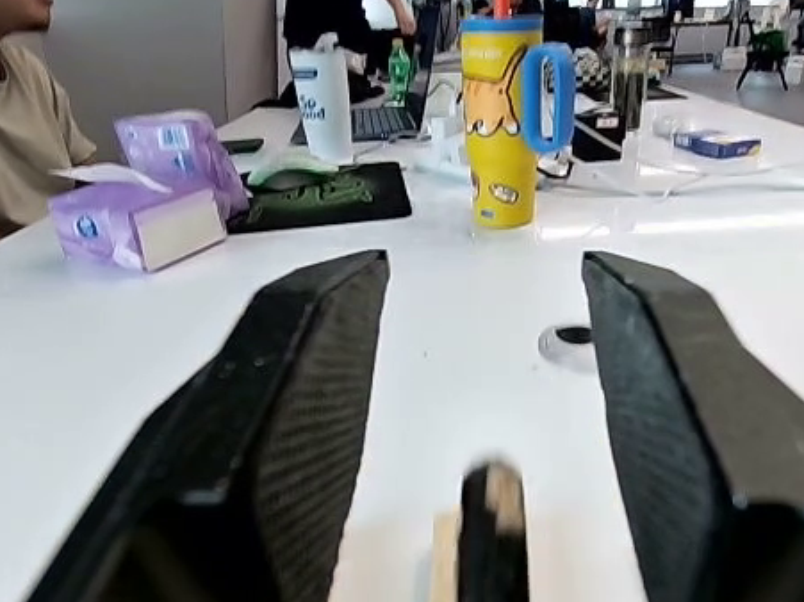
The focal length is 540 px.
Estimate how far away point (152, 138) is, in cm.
58.9
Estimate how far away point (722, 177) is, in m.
0.73
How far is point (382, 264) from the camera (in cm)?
9.8
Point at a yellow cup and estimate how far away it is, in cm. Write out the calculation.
Pixel: (505, 57)
Edges: (515, 18), (523, 225)
Size in the image = sqrt((523 - 515)^2 + (225 - 18)^2) = 207 px
True size: about 20.9 cm
Depth = focal length * true size / size in the image = 540 * 20.9 / 207 = 54.5 cm
